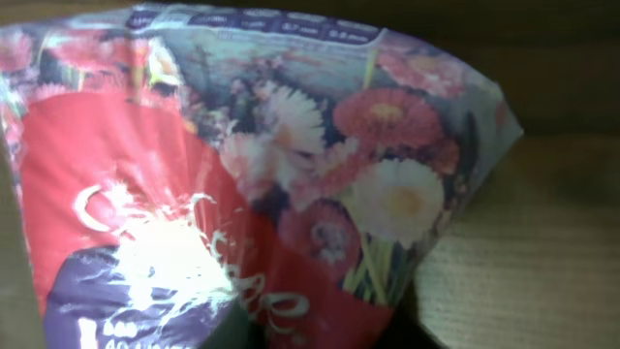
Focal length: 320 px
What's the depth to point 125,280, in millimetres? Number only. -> 82
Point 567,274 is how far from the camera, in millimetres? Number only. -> 101
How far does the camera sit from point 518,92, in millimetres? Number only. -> 94
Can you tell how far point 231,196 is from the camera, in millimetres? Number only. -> 71
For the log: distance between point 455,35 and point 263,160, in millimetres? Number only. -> 72
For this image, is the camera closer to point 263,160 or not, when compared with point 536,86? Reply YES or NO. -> YES.
